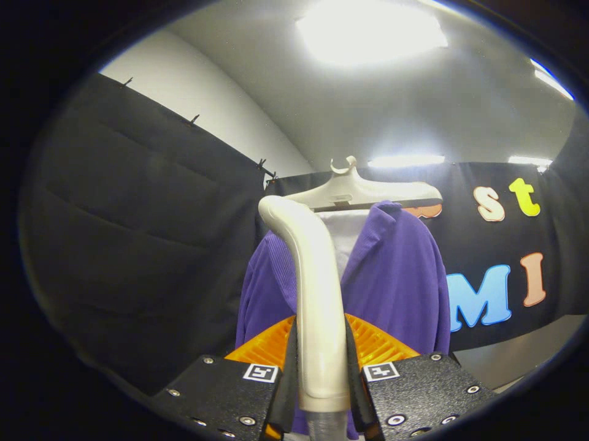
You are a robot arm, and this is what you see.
Prompt: How far is the white shirt at x=345, y=236 to the purple jacket at x=394, y=275?
Response: Roughly 115 mm.

Prompt: In terms of distance from the camera, does the purple jacket at x=394, y=275 exceed the steamer handle at x=317, y=288?
Response: yes

Prompt: What is the distance between the camera and the point at x=479, y=158?
Response: I'd say 2025 mm.

